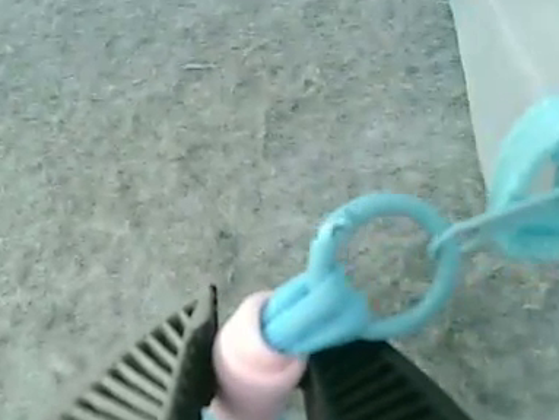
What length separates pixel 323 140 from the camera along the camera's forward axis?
0.228 m

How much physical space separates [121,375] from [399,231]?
0.387ft

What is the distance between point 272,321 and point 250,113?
0.459ft

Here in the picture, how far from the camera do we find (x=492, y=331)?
183 millimetres

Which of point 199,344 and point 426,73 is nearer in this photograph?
point 199,344

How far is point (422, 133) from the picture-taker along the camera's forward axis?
221 millimetres

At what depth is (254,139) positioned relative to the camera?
0.236m

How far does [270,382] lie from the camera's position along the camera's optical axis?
112 millimetres

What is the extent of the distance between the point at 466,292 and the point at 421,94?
7.5cm

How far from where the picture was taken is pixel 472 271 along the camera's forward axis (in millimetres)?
192

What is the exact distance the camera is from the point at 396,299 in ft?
0.631

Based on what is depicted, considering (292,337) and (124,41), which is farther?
(124,41)

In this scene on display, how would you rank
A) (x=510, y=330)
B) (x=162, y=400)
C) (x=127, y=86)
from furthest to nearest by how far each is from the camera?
(x=127, y=86)
(x=510, y=330)
(x=162, y=400)

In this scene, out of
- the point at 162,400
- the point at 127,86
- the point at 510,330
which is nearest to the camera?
the point at 162,400

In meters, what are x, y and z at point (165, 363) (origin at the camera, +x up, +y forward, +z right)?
(-0.025, 0.107, -0.018)

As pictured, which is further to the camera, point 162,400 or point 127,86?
point 127,86

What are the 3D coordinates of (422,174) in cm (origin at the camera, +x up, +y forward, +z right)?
(1.2, 21.3, 4.7)

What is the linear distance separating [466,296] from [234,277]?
0.237ft

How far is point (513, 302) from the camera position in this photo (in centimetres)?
18.6

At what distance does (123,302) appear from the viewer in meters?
0.219

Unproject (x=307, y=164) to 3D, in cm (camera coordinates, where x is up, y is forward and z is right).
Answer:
(1.6, 22.5, 1.0)

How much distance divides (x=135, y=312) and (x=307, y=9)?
0.134 metres

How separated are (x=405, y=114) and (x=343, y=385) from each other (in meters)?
0.140
